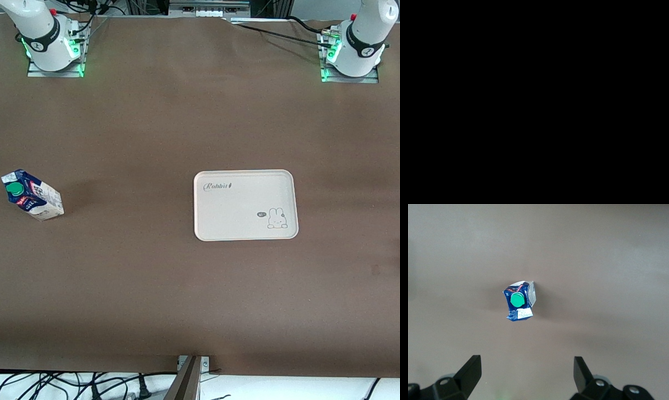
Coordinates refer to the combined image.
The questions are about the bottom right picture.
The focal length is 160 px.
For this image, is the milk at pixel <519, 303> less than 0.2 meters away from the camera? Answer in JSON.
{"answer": false}

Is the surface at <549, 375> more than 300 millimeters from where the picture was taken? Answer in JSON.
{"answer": true}

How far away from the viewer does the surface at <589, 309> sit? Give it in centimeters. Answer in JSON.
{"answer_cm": 55.4}

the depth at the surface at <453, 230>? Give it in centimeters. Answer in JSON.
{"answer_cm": 51.6}

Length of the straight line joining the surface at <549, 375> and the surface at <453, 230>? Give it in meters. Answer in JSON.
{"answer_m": 0.623}

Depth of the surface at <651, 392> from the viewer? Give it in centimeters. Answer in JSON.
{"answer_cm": 60.9}

